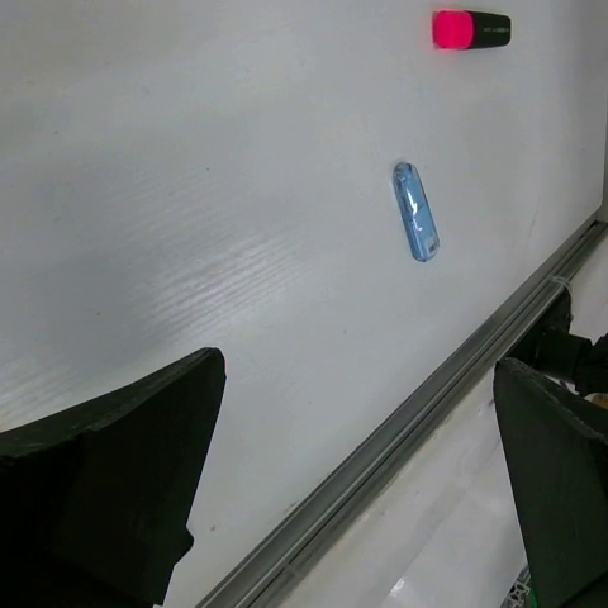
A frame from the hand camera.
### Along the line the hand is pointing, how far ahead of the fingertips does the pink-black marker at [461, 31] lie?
Roughly 32.2 centimetres.

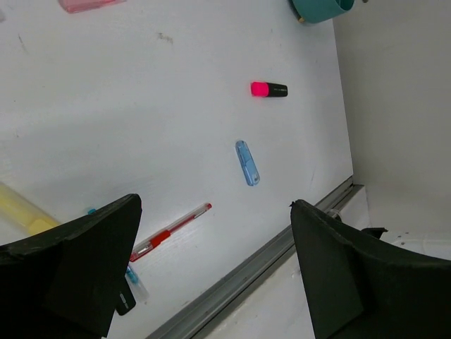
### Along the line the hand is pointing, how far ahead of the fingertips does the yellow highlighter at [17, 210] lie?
Roughly 5.7 centimetres.

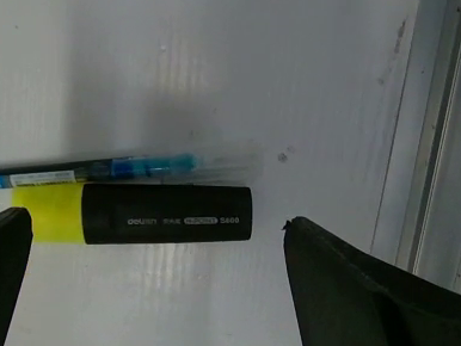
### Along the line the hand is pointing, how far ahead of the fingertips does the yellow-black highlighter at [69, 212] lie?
Roughly 3.2 centimetres.

